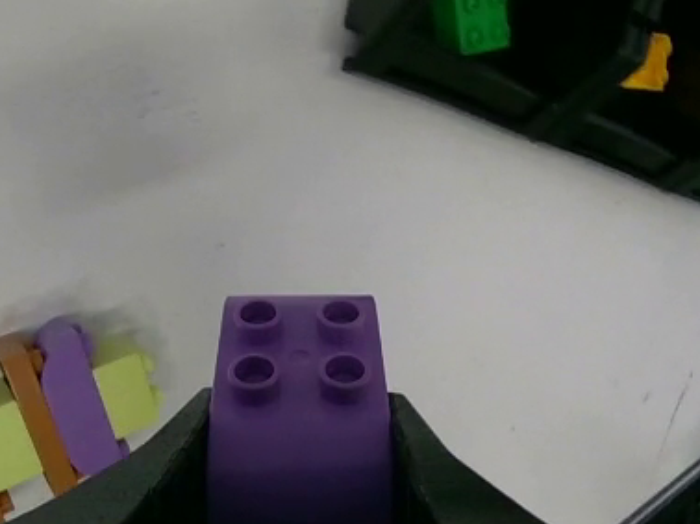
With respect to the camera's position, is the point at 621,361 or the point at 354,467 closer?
the point at 354,467

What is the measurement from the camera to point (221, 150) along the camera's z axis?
0.325 meters

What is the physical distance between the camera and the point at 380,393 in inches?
5.17

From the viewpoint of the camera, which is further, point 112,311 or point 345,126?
point 345,126

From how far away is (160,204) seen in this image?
31.3 centimetres

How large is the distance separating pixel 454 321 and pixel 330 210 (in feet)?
0.354

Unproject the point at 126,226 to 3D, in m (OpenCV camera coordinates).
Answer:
(-0.094, -0.015, 0.306)

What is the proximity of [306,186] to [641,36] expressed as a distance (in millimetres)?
171

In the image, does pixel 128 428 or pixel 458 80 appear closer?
pixel 128 428

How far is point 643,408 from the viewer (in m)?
0.538

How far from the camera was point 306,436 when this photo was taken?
0.397 ft

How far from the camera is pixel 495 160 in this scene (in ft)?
1.366

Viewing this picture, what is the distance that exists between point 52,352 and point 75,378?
0.013 meters

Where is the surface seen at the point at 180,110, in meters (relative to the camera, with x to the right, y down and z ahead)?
(-0.072, -0.064, 0.312)

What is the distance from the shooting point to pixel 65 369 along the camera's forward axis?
26.8 cm

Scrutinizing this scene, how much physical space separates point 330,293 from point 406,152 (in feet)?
0.273

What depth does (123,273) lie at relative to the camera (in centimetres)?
30.8
